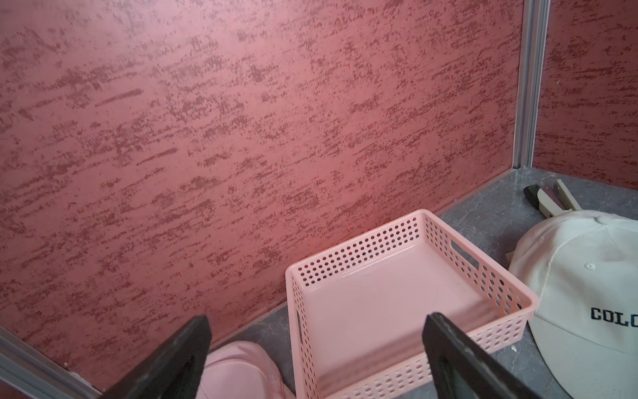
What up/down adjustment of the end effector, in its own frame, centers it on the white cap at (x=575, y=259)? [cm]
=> 11.3 centimetres down
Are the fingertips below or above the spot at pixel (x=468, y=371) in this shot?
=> above
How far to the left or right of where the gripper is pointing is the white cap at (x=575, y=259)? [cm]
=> 34.1 centimetres right
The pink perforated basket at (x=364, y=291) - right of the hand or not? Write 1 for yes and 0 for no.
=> 1
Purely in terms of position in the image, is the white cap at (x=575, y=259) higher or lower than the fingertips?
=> higher
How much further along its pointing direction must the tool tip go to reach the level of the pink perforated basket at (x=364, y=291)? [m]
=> 0.277 metres
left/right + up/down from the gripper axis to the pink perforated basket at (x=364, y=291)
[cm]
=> 10.1 centimetres right, 29.1 centimetres down
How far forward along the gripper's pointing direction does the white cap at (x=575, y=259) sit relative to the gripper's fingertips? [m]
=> 0.166 metres
